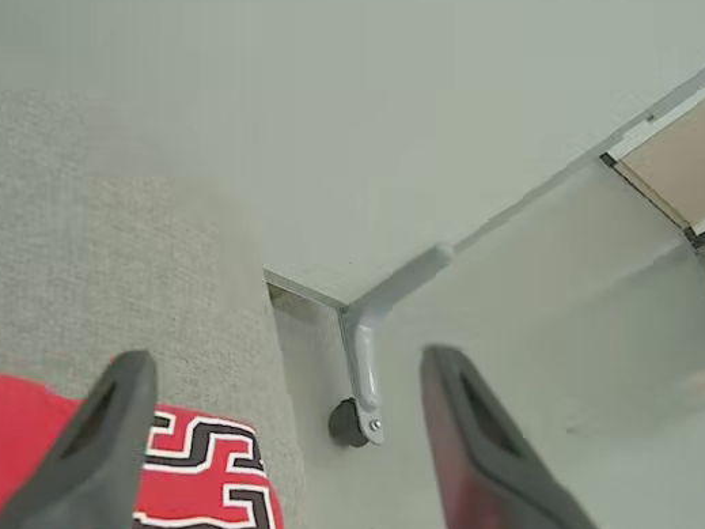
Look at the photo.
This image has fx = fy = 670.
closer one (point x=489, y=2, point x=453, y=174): Point x=489, y=2.
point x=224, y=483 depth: 0.207 m.
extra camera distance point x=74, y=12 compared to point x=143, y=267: 0.280 m.
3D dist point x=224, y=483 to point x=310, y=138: 0.558 m.
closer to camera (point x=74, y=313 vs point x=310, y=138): Point x=74, y=313.
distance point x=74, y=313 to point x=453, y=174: 0.641 m.
